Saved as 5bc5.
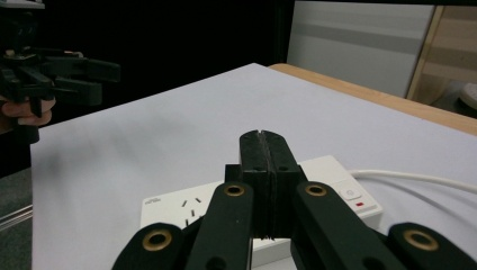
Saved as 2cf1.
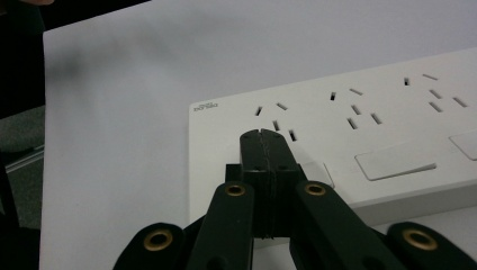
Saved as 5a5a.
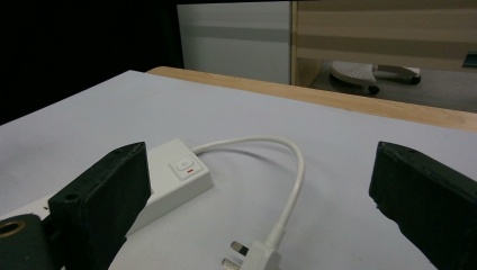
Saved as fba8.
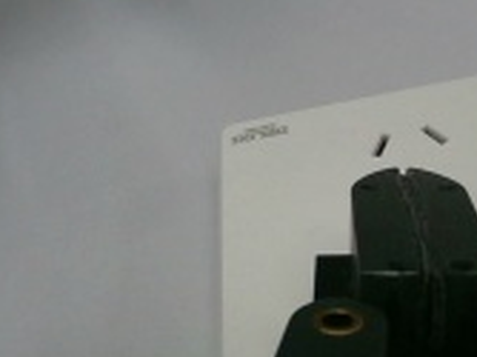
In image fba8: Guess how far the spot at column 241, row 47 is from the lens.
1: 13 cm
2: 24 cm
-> 2
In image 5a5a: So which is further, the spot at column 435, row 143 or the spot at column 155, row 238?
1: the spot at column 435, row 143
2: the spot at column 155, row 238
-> 1
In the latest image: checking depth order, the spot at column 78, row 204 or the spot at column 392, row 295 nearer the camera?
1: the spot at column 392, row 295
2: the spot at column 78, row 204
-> 1
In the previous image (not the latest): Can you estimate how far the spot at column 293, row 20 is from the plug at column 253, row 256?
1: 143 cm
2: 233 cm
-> 1
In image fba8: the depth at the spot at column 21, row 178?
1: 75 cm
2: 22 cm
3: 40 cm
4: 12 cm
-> 2
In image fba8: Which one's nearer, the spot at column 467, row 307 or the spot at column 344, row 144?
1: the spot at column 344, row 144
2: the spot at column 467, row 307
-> 2
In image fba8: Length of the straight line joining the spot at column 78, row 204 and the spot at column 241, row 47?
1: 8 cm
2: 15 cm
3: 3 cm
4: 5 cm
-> 1
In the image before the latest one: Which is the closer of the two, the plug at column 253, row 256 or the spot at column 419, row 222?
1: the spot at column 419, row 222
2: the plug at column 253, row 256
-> 1
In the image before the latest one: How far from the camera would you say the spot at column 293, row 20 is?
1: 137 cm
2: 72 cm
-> 1
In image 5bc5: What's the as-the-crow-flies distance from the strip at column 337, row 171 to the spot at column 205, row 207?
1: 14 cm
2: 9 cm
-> 1
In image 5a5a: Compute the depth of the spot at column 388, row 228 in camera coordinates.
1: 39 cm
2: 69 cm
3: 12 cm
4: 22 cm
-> 4
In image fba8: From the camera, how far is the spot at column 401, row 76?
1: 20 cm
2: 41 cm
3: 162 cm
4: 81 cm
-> 1
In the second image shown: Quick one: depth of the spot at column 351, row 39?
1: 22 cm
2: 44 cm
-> 1
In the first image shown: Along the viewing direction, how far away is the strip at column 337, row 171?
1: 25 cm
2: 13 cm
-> 1
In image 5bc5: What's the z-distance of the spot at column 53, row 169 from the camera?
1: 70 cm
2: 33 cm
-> 2
